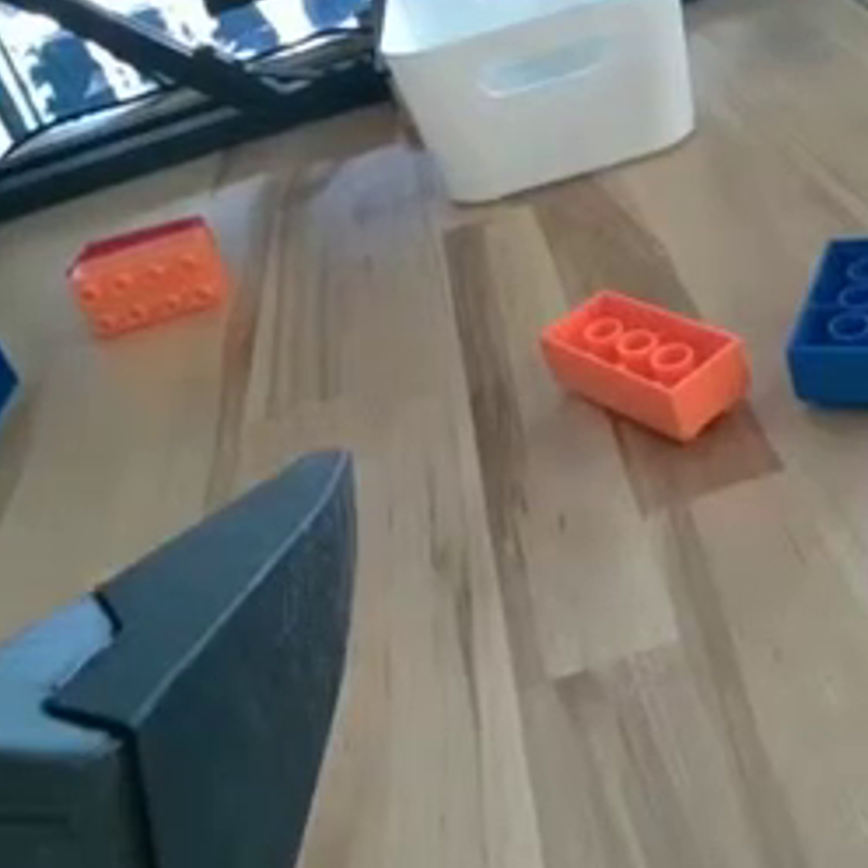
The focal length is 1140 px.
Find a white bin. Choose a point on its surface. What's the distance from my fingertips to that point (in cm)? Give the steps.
Where the fingertips would meet: at (633, 491), depth ≈ 10.9 cm
White bin: at (537, 64), depth ≈ 50.8 cm
Forward = object depth − fingertip depth = 50.8 − 10.9 = 39.9 cm
Right of the fingertips ≈ -0.4 cm
Down from the fingertips ≈ -12.3 cm
Distance = √(forward² + right² + down²) = √(39.9² + (-0.4)² + (-12.3)²) = 41.8 cm
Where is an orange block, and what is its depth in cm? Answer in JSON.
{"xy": [652, 365], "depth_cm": 35.3}
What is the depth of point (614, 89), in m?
0.516
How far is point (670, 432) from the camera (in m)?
0.348
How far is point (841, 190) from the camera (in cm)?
46.0
